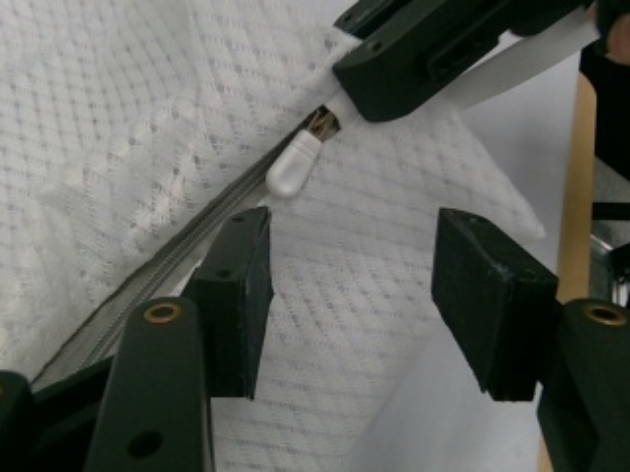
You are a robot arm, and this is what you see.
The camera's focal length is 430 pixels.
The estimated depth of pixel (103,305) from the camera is 12.0 cm.
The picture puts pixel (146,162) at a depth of 14.2 cm.
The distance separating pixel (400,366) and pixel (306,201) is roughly 7.0 cm.
